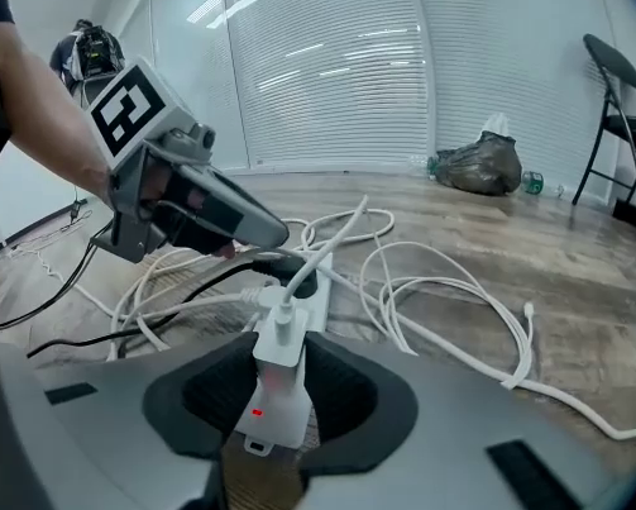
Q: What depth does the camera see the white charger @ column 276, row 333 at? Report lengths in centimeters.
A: 10.1 centimeters
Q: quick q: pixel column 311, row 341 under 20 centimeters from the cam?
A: yes
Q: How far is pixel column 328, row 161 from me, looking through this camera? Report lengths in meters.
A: 1.005 meters
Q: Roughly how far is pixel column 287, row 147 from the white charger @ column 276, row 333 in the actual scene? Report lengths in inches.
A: 46.6 inches
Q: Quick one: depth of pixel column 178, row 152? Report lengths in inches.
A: 4.2 inches
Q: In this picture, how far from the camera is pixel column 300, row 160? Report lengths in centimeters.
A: 106.3 centimeters
